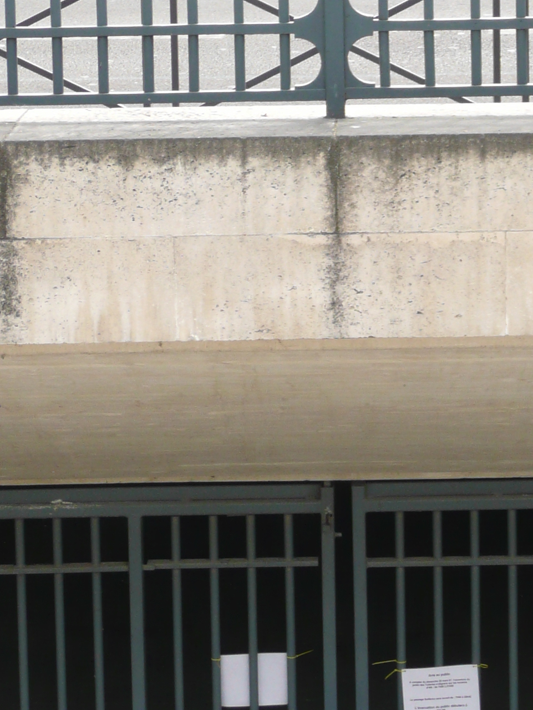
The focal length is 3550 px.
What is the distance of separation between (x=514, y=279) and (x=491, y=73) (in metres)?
10.8

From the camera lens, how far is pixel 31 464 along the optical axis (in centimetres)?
1286

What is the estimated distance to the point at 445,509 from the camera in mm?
13498

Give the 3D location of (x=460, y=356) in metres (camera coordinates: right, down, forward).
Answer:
(0.53, 0.00, 9.79)

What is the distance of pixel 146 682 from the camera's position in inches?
746

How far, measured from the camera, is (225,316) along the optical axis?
929 cm

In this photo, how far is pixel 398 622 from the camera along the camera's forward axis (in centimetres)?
1406

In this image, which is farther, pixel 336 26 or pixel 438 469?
pixel 438 469

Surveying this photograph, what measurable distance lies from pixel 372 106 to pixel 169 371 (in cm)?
95

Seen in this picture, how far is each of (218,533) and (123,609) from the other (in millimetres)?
1298

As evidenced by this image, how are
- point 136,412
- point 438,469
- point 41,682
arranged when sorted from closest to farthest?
point 136,412, point 438,469, point 41,682

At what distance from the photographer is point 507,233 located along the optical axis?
915 cm

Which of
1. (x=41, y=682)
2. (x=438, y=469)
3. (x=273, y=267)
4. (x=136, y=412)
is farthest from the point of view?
(x=41, y=682)

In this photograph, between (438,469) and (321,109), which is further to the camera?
(438,469)

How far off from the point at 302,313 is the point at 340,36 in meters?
0.75

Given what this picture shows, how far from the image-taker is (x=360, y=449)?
40.8 ft

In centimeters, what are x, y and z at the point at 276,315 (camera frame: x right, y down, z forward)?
(3, -10, 931)

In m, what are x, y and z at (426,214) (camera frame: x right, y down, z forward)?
(0.41, -0.36, 9.13)

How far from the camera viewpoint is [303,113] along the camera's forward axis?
967cm

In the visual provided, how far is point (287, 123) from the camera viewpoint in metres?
9.39

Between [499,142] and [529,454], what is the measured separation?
397cm

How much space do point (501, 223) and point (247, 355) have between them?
914 mm
